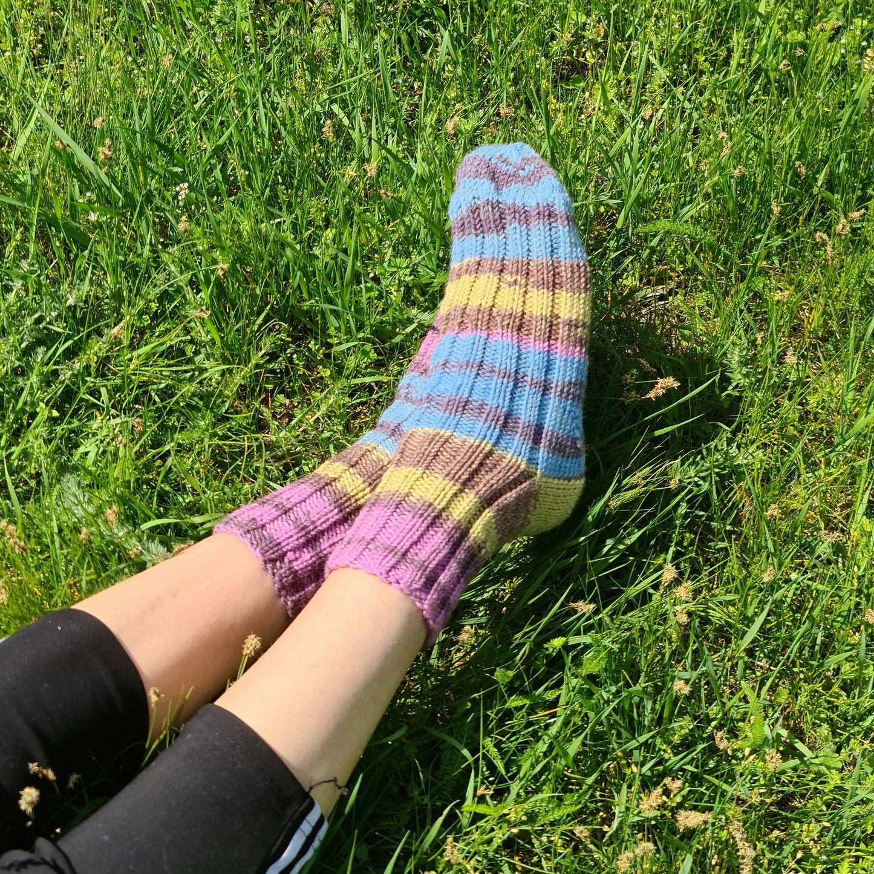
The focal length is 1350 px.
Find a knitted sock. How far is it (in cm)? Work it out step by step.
Location: (486, 392)
Edges: (430, 640), (545, 164)
Apparent size = √((545 − 430)² + (640 − 164)²) = 490 px
Real size ≈ 30.0 cm
Distance from the camera = focal length × real size / apparent size = 1350 × 30.0 / 490 = 82.7 cm
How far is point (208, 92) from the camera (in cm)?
95.3
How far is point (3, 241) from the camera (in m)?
0.919
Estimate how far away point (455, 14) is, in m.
1.006
